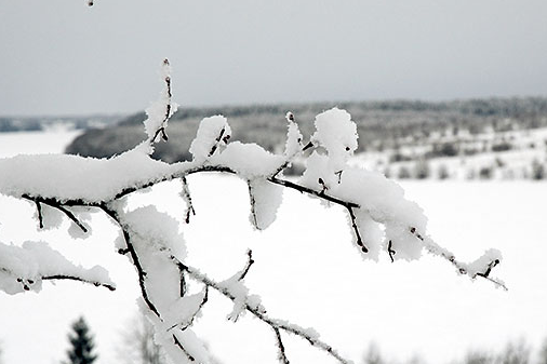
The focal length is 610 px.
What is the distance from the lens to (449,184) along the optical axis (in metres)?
77.7

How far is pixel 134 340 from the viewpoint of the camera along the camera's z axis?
38.0 m

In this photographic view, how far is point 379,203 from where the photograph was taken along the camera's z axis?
3.62 ft

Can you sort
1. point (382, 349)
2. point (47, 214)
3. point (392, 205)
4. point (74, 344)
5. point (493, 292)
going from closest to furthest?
point (392, 205)
point (47, 214)
point (74, 344)
point (382, 349)
point (493, 292)

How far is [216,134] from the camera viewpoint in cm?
110

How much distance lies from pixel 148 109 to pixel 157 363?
39246 mm

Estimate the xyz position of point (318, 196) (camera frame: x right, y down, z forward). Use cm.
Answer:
(8, 2, 108)

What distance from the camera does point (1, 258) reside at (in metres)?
1.30

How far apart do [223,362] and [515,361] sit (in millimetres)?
17302

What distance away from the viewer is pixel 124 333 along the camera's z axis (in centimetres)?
3829

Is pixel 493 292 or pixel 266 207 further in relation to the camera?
pixel 493 292

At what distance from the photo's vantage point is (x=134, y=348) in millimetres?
38764

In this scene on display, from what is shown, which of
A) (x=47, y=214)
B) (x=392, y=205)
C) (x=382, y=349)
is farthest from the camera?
(x=382, y=349)

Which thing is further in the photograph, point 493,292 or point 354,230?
point 493,292

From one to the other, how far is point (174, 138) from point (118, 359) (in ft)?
119

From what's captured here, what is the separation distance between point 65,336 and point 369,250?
4164 centimetres

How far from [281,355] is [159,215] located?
0.37 metres

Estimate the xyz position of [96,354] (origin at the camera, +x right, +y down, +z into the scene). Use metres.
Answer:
(-8.29, 8.19, 29.88)

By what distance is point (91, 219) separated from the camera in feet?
4.42

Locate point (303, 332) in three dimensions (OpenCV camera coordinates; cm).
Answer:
(6, 29, 118)

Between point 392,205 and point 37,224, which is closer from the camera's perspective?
point 392,205

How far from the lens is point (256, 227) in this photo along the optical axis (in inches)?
46.4

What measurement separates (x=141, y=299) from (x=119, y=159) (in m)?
0.31
